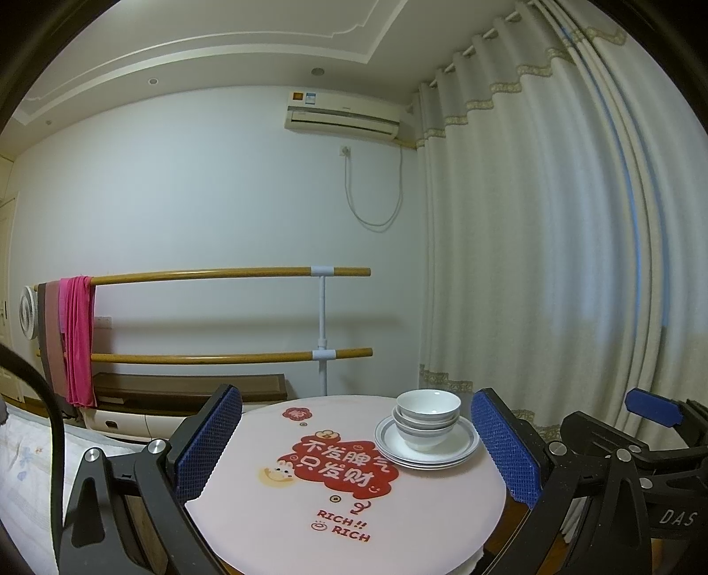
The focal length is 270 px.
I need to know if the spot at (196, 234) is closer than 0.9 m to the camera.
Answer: no
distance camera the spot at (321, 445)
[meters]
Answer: approximately 0.57 m
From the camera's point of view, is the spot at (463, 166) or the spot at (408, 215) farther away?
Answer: the spot at (408, 215)
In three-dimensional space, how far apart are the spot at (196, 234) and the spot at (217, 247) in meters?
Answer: approximately 0.19 m
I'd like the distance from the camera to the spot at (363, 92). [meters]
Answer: approximately 1.85 m
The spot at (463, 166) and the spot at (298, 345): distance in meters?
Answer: approximately 1.63 m
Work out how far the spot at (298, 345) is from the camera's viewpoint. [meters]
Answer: approximately 1.91 m
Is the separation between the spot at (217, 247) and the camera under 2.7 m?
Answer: yes
